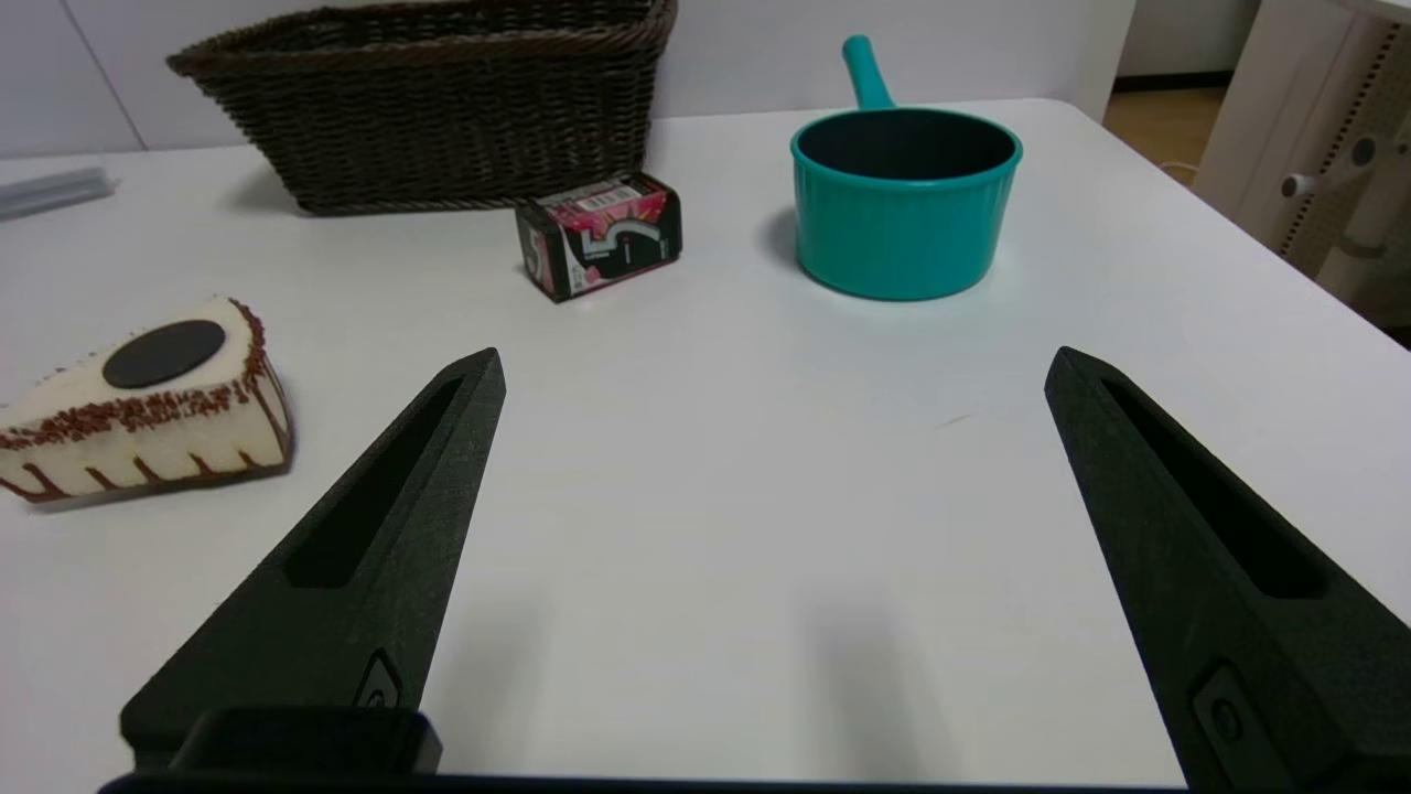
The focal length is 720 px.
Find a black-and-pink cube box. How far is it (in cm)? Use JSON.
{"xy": [600, 233], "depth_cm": 35.8}
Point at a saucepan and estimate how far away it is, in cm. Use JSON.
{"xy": [913, 196], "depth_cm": 32.6}
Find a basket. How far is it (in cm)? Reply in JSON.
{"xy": [467, 103], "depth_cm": 43.0}
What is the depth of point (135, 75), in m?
0.584
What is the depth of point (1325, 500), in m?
0.255
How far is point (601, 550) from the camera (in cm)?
24.6
